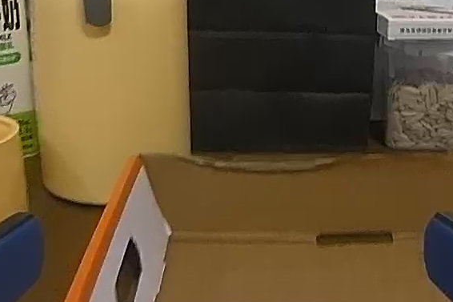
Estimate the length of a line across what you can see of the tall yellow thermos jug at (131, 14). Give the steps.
Actual size: about 13.2 cm
Edges: (31, 18), (186, 13)
Size in pixels = sqrt((186 - 31)^2 + (18 - 13)^2) = 155 px
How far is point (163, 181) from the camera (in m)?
0.427
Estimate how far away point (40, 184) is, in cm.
53.2
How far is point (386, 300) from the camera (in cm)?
36.0
